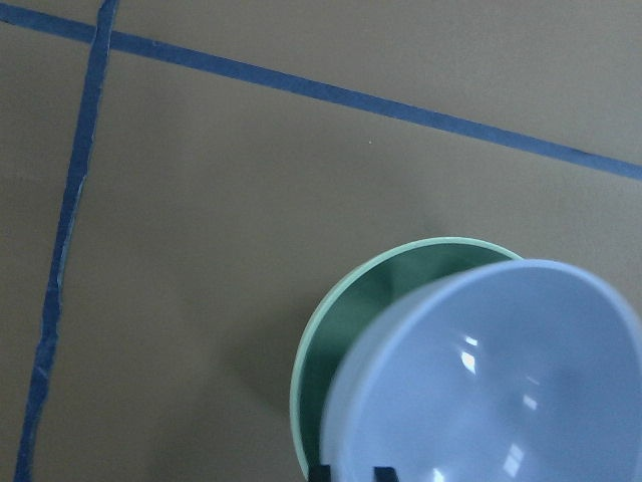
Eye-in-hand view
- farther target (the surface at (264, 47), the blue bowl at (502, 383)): the surface at (264, 47)
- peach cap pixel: peach cap not visible
